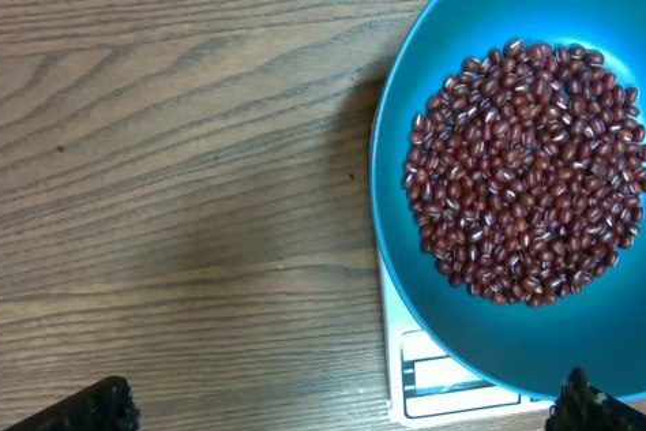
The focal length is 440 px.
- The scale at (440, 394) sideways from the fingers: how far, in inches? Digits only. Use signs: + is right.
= +1.9
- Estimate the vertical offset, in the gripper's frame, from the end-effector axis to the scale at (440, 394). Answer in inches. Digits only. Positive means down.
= +4.4
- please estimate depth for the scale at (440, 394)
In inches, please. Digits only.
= 9.8
